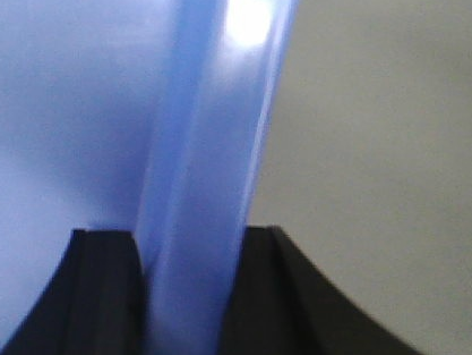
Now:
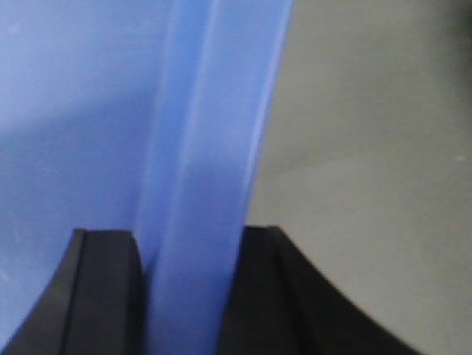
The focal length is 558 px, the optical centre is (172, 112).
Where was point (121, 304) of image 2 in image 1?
on the gripper
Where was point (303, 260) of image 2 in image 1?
on the gripper
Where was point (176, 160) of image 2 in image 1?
[180, 164]
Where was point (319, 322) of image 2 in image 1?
on the gripper
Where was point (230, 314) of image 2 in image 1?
on the gripper
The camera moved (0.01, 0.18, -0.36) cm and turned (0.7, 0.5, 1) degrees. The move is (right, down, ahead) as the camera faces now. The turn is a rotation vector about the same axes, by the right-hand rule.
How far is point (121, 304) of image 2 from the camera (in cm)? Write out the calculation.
In image 1: it moves with the camera, so can't triangulate
Depth by eye ~ 8.4 cm
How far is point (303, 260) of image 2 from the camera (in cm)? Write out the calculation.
In image 1: it moves with the camera, so can't triangulate
Depth by eye ~ 9.4 cm
